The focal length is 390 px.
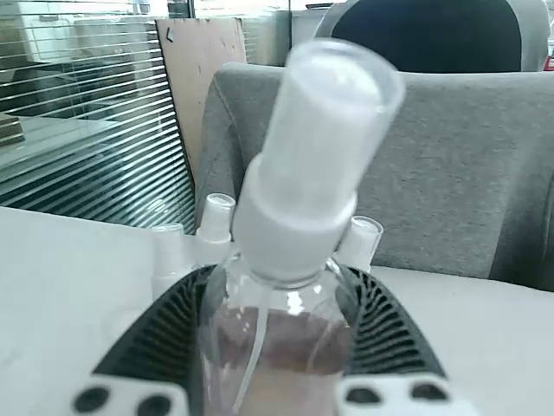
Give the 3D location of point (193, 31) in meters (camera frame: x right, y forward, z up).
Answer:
(-0.203, 1.016, 0.444)

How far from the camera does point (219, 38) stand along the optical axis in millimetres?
1098

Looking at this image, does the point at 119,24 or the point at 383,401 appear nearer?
the point at 383,401

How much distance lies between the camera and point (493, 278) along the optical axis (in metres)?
0.423

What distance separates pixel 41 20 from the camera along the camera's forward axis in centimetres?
87.2

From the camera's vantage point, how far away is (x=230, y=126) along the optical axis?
0.462 m

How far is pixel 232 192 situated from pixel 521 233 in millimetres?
321

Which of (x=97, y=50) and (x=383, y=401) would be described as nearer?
(x=383, y=401)

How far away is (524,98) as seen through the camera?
338 mm

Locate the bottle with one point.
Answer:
(279,347)

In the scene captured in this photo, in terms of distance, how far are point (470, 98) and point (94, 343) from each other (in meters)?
0.399

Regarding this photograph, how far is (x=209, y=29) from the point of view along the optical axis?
1064mm

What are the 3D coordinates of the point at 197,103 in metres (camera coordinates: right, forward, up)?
(-0.203, 1.067, 0.272)

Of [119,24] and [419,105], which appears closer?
[419,105]

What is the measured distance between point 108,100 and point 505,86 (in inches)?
37.77

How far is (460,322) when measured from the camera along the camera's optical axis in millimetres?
344

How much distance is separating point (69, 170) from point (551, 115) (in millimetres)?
960

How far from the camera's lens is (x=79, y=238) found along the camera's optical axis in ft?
1.721
